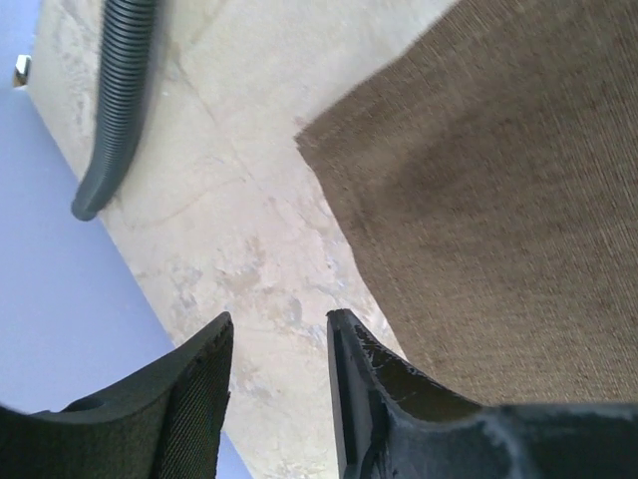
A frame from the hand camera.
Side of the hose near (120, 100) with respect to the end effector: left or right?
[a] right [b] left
[b]
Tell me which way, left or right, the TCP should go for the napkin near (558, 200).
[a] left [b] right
[b]
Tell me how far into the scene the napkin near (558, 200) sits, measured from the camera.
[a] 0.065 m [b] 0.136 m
[b]
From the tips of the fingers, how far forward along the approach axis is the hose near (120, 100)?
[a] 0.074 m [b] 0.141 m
[b]
